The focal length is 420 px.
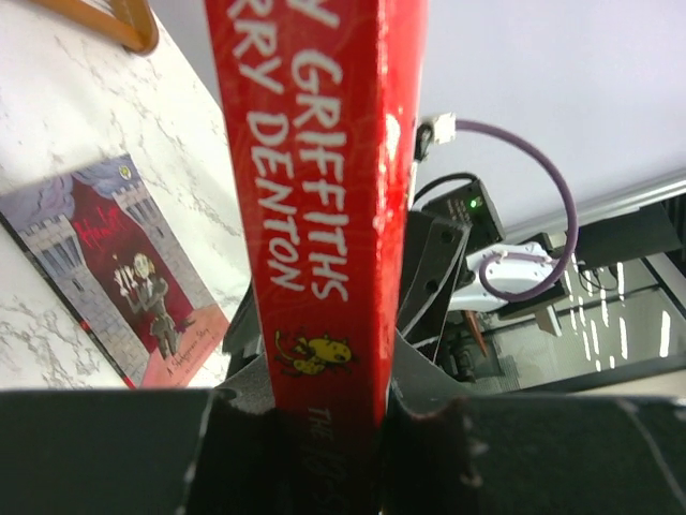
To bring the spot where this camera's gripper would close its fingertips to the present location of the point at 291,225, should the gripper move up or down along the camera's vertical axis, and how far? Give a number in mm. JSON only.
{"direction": "up", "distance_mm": 23}

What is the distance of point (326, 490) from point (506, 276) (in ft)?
1.440

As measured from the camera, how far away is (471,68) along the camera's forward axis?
2.093 ft

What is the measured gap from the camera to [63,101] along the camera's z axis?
1.153ft

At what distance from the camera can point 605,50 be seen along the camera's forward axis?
615mm

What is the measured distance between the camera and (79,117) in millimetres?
362

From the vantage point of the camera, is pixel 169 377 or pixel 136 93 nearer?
pixel 169 377

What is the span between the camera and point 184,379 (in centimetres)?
9.5

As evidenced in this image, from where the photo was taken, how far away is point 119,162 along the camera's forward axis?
1.221 ft

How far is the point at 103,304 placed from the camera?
319 mm

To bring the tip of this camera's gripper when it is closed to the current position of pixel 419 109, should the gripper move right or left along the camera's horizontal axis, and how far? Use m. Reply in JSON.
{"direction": "right", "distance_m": 0.117}

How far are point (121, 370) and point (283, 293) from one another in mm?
47

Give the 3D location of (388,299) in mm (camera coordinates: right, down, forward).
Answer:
(6, 7, 68)

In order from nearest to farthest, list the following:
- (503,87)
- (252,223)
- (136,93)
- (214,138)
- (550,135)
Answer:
(252,223), (136,93), (214,138), (503,87), (550,135)

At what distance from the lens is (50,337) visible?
27.9cm

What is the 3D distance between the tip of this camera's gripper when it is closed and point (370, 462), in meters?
0.073

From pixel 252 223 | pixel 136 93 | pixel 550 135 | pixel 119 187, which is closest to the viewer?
pixel 252 223

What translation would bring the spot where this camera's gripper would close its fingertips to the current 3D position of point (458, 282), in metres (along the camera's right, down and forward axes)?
(0.111, 0.005, 0.273)

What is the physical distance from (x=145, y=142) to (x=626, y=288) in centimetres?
411.1

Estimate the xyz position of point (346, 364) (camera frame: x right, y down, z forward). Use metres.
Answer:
(0.000, 0.017, 0.069)

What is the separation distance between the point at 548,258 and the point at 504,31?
0.335 metres

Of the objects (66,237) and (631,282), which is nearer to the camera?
(66,237)

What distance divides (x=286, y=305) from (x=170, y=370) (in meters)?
0.040

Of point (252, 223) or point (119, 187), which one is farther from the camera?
point (119, 187)

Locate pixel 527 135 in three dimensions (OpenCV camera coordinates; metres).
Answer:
(0.305, -0.211, 0.714)

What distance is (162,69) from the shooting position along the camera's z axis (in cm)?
50.5
